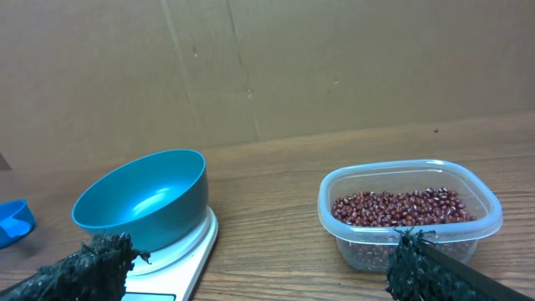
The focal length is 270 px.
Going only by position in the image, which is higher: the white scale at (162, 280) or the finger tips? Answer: the finger tips
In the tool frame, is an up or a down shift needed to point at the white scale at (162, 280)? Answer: down
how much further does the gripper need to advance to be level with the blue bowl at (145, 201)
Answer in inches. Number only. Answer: 10.4
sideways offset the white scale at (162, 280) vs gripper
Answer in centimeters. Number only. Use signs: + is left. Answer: 11.5
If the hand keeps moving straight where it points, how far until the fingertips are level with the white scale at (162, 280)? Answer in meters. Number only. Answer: 0.140
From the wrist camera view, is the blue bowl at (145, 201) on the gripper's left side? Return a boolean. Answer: true
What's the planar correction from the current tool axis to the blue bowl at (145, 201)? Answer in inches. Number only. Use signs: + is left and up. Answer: 7.1, -6.7
